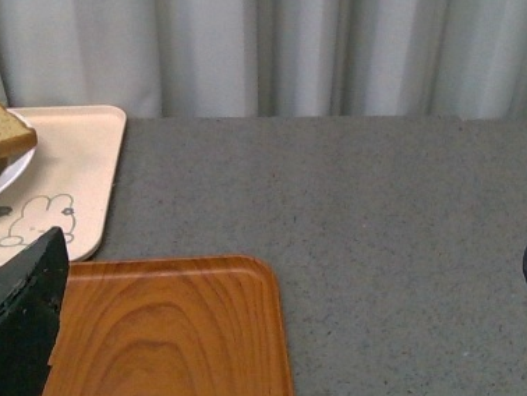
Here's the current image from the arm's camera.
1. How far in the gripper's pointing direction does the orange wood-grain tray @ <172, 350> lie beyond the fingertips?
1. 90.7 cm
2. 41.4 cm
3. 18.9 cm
3
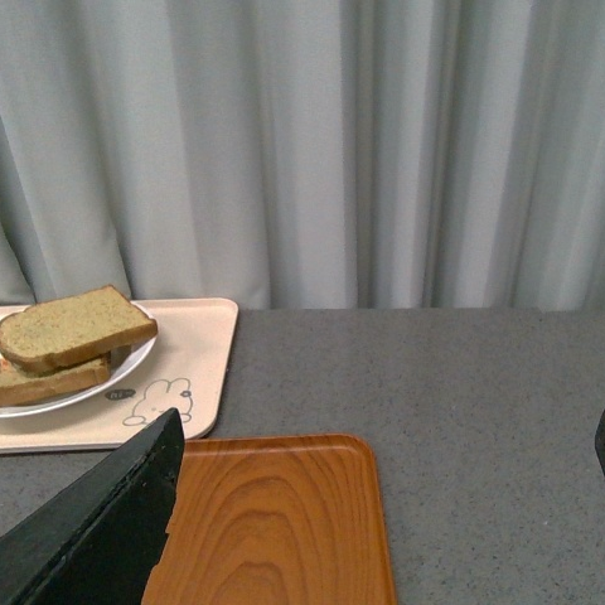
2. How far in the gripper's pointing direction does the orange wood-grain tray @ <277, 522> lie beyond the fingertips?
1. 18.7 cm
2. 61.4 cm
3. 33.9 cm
1
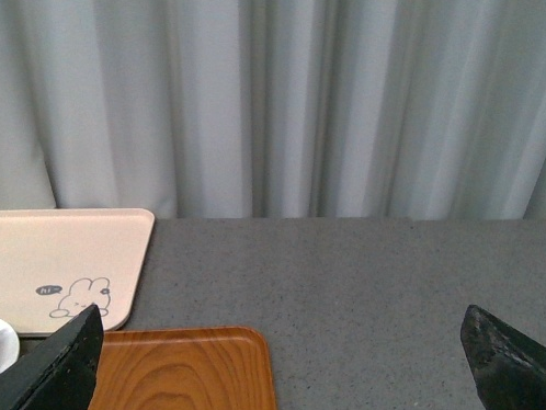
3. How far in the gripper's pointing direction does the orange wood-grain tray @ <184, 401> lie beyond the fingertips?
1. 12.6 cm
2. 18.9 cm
2
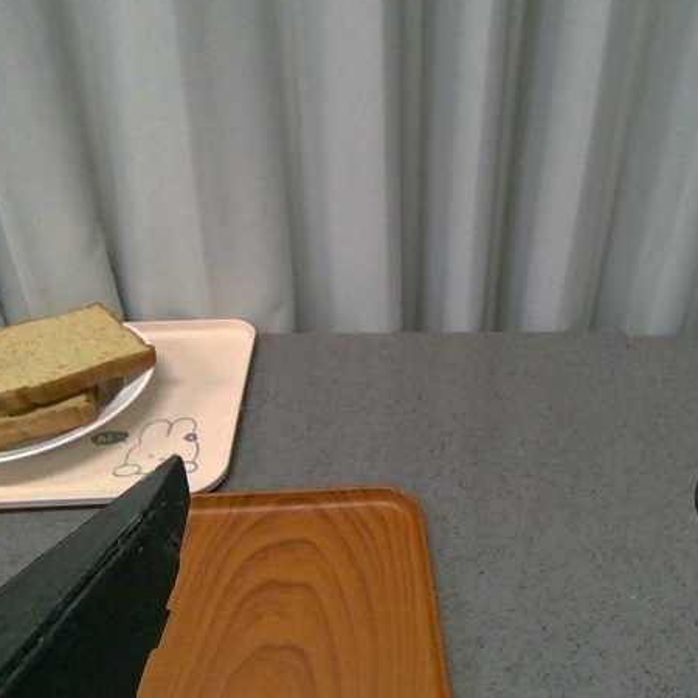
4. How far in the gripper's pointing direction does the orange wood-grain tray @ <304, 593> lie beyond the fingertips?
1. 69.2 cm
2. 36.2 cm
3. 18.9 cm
3
